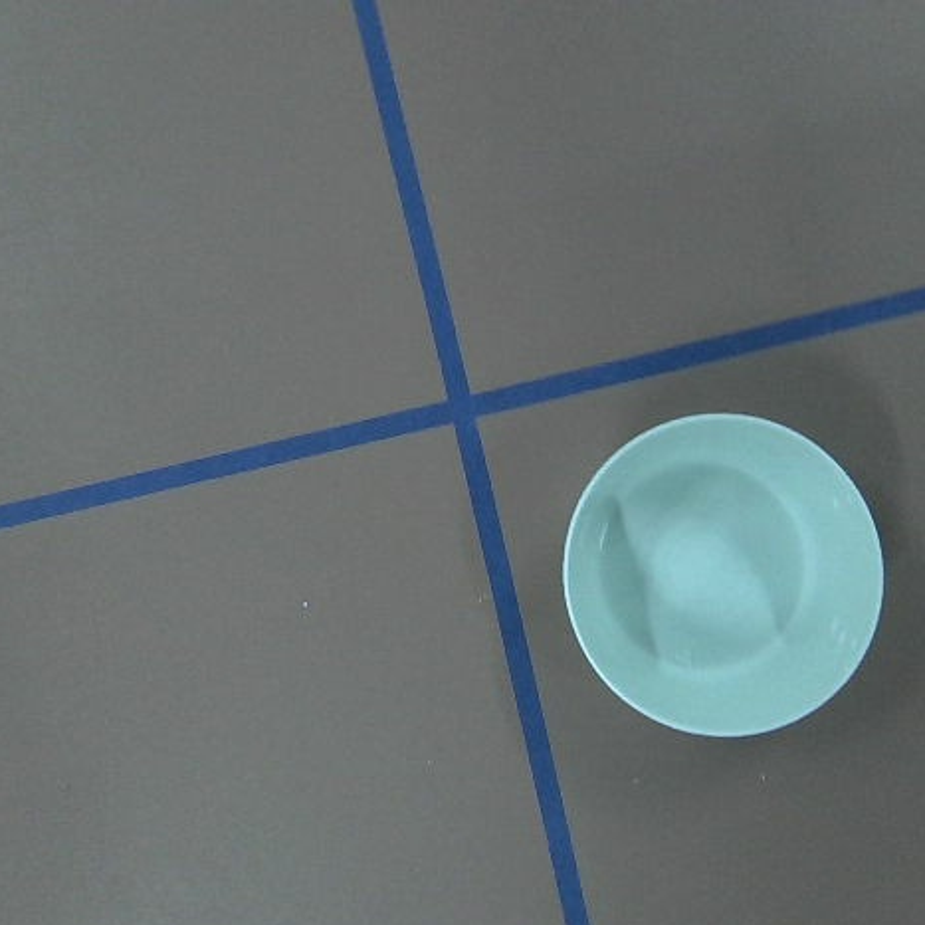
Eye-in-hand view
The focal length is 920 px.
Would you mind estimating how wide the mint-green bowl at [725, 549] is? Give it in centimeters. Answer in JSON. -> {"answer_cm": 12.5}
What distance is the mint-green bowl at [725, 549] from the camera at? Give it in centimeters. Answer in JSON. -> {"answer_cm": 38.8}
